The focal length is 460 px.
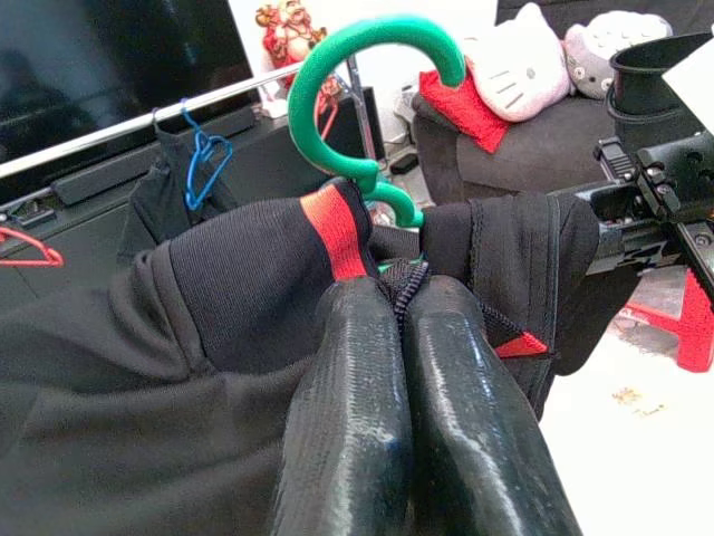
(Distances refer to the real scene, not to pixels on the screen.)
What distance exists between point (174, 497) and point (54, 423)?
3.3cm

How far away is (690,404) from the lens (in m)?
0.902

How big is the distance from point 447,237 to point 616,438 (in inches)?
36.31

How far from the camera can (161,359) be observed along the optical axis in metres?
0.112

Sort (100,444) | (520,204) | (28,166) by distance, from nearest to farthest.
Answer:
1. (100,444)
2. (520,204)
3. (28,166)

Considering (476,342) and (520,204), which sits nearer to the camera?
(476,342)

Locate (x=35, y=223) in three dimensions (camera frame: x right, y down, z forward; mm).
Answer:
(-746, -104, 1025)

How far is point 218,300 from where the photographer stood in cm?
11.8

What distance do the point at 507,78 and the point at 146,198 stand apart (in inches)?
37.35

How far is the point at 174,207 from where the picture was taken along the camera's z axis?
34.59 inches

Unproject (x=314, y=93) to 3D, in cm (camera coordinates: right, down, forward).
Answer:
(-1.0, -3.8, 9.8)

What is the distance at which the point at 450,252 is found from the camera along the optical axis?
163 millimetres

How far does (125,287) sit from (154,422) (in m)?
0.049

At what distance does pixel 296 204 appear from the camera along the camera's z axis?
0.134 meters

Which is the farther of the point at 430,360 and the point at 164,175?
the point at 164,175

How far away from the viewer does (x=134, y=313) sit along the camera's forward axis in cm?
11.7

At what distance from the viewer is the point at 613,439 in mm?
878

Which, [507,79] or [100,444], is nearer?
[100,444]

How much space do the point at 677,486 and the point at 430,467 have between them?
1.015 meters

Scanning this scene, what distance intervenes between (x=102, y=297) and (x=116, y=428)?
0.049 metres

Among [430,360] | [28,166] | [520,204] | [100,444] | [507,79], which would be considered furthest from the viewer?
[507,79]

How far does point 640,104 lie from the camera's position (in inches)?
32.87

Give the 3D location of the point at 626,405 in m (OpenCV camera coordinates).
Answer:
(0.543, 0.280, 0.918)
